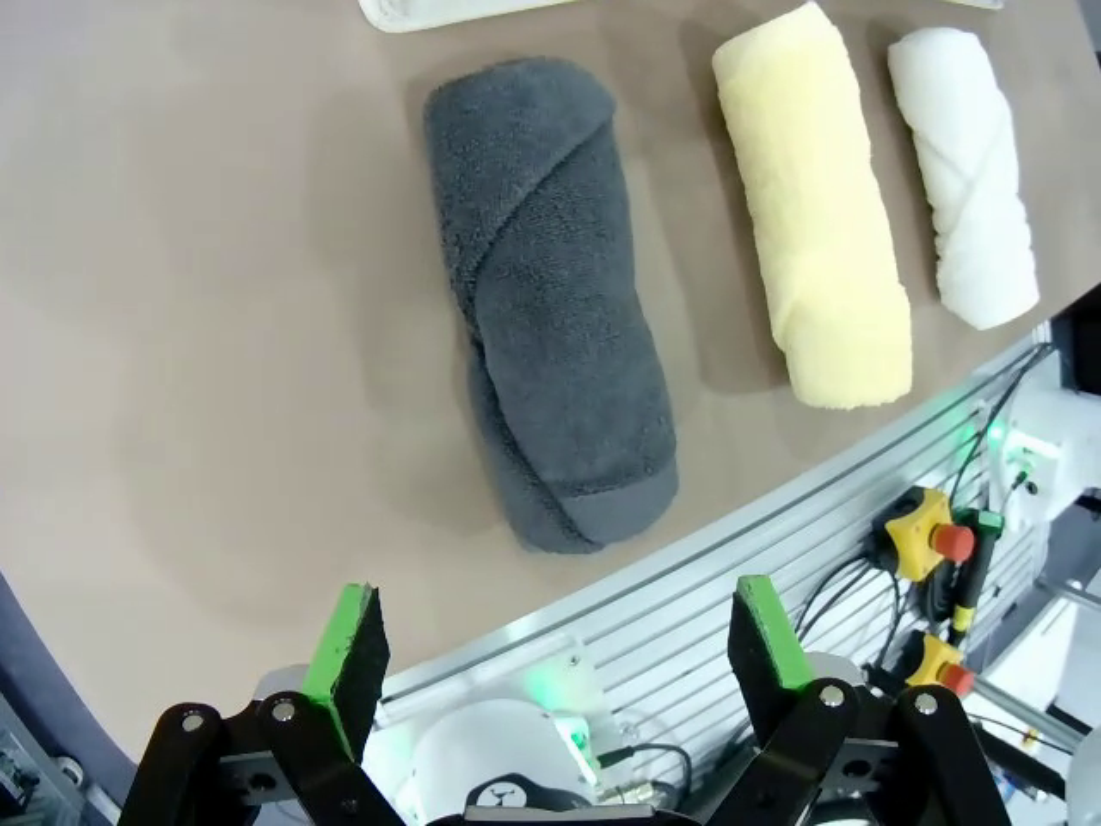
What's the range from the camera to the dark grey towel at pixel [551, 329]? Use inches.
9.5 in
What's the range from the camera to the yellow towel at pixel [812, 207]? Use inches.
11.2 in
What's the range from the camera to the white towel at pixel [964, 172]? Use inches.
12.9 in
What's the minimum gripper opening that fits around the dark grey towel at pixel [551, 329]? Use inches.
2.9 in
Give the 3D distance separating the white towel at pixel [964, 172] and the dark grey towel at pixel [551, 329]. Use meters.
0.320 m
